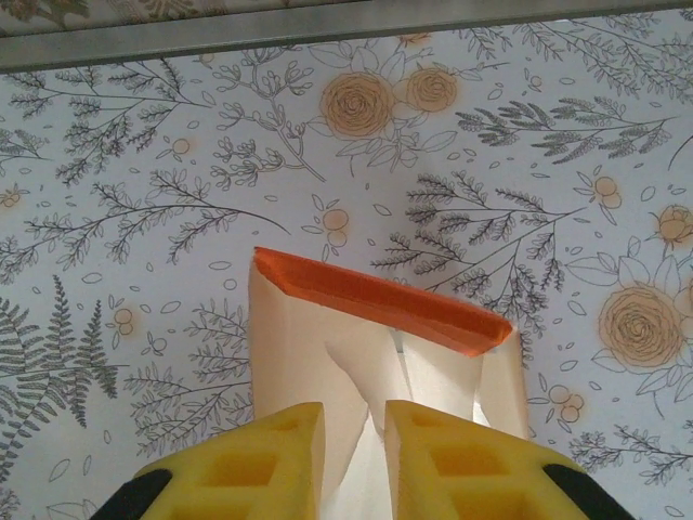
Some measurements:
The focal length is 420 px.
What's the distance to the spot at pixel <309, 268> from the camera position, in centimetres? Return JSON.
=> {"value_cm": 8.4}
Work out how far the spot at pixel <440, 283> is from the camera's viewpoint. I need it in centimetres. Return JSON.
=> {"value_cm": 21.0}
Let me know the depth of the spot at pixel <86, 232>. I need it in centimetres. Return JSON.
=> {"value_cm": 22.1}
